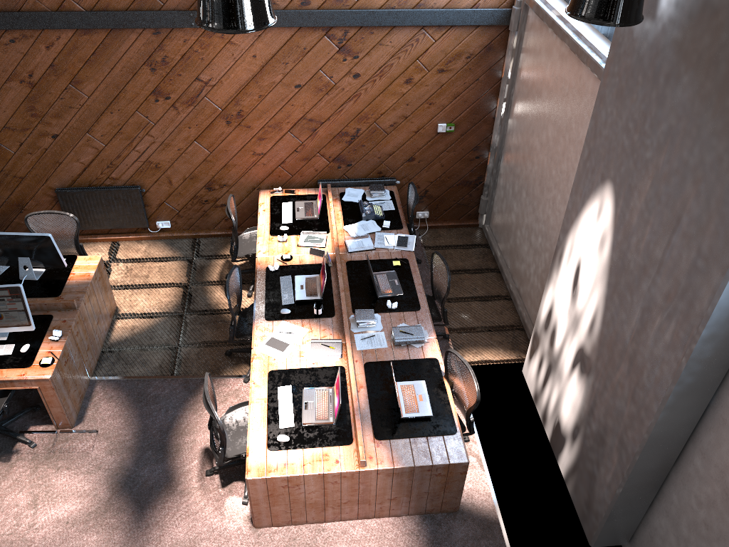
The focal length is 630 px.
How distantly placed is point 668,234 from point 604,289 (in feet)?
3.02

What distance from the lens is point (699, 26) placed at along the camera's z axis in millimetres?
3415

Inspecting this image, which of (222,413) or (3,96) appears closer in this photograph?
(222,413)

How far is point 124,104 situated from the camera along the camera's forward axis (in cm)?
718

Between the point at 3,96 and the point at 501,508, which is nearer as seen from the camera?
the point at 501,508

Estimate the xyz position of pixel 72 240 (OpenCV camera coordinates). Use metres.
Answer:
(-3.28, -0.37, 7.08)

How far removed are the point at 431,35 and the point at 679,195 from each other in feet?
13.7

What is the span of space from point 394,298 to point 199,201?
3171 millimetres

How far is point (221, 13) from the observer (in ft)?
10.9

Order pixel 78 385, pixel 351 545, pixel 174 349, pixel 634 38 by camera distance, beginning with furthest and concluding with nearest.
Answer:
pixel 174 349 → pixel 78 385 → pixel 351 545 → pixel 634 38

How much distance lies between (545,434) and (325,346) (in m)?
2.30

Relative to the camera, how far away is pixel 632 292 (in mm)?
4241

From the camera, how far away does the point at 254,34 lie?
683 cm

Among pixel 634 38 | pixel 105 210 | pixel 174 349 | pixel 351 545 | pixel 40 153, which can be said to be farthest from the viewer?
pixel 105 210

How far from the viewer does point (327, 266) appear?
679 cm

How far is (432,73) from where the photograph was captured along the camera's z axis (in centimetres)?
732

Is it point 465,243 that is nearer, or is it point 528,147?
point 528,147

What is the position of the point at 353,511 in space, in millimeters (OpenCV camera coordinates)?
(-92, 1969, 5235)

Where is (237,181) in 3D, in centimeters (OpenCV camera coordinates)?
(-160, -115, 797)

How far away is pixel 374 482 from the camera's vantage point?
16.4 ft

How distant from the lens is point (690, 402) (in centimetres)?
395

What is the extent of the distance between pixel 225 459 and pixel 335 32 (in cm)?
458

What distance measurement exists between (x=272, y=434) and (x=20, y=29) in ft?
16.2
